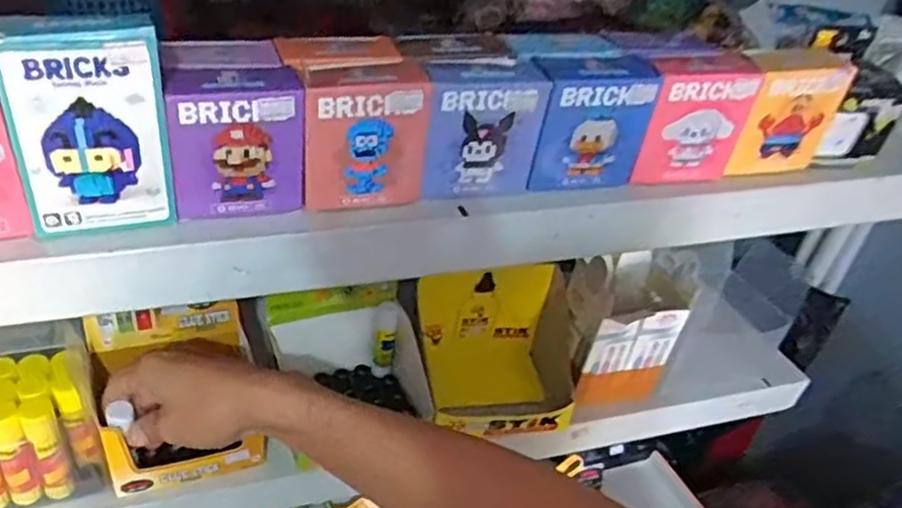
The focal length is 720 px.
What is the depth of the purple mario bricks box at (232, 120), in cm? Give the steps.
Endpoints: (232, 41), (232, 217)
Actual size ≈ 10.9 cm
Size in pixels = 217 − 41 = 176 px
Distance = focal length × actual size / size in pixels = 720 × 10.9 / 176 = 44.6 cm
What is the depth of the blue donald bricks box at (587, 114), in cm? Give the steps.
Endpoints: (593, 57), (593, 188)
Actual size ≈ 9.0 cm
Size in pixels = 188 − 57 = 131 px
Distance = focal length × actual size / size in pixels = 720 × 9.0 / 131 = 49.5 cm
